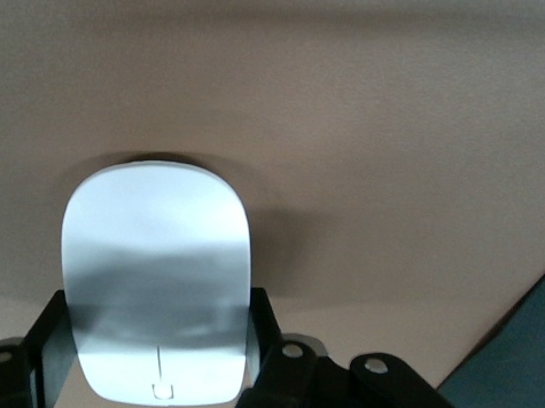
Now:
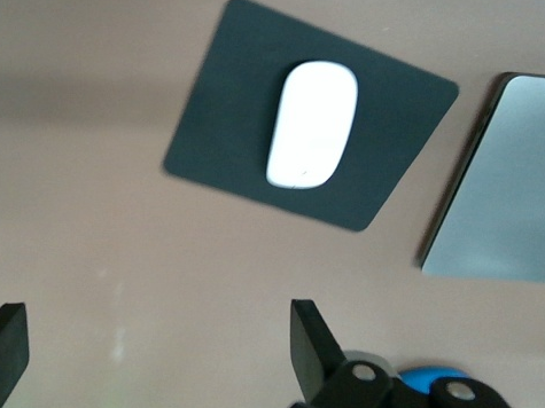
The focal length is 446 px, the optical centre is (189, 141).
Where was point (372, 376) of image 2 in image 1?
on the gripper
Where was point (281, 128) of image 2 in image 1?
out of view
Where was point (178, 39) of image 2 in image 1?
[482, 261]
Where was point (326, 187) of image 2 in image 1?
out of view
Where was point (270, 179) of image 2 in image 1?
out of view
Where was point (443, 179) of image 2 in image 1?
out of view
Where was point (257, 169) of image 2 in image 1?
out of view
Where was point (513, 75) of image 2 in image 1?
out of view
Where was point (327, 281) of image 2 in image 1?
out of view
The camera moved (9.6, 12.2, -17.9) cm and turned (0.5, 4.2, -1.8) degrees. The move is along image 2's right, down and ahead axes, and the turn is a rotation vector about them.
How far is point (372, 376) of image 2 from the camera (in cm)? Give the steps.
In image 1: it moves with the camera, so can't triangulate
Estimated depth: about 10.1 cm
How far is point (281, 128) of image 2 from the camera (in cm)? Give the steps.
In image 1: out of view, so can't triangulate
Estimated depth: about 34.8 cm
